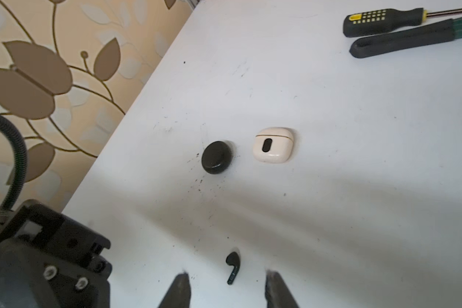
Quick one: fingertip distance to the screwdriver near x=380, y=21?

about 14.3 inches

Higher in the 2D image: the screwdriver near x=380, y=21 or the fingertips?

the screwdriver near x=380, y=21

